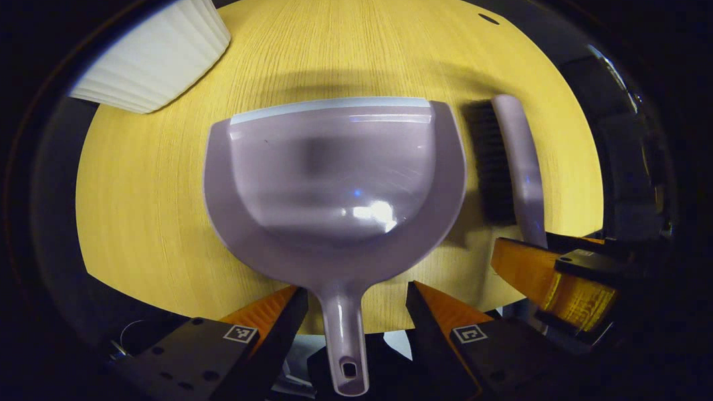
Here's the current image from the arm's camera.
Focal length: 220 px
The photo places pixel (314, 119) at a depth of 12.6 cm.
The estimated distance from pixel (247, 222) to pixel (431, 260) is 13.8 cm.
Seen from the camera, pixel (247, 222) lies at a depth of 12.0 cm.
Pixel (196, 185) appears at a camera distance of 14.1 cm.
